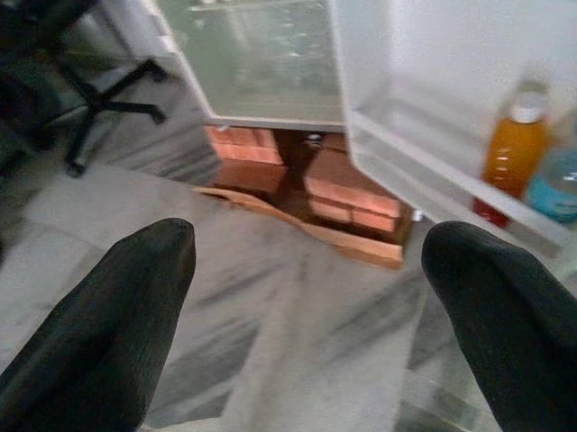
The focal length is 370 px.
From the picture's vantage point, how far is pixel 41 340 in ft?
0.189

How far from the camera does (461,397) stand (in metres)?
0.670

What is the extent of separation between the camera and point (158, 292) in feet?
0.249

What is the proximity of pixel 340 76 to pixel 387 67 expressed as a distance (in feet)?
0.256

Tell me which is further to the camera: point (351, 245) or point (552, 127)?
point (351, 245)

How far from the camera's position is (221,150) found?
3.419 feet

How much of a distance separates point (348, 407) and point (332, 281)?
266 mm

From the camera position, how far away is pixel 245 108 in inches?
35.26

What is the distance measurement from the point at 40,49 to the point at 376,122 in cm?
102.7

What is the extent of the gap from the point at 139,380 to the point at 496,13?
449mm

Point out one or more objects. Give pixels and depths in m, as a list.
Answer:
- orange bottle (512, 152): 0.403 m

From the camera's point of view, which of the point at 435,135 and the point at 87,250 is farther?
the point at 87,250

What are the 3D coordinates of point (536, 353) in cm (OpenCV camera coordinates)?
(4.0, 2.3, 6.0)

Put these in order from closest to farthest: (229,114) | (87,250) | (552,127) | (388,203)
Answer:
(552,127)
(388,203)
(229,114)
(87,250)

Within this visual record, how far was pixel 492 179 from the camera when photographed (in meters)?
0.436

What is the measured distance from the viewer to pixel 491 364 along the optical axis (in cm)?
7.4

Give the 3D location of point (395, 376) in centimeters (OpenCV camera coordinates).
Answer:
(19.8, 31.2, 71.4)

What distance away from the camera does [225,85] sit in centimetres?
90.8
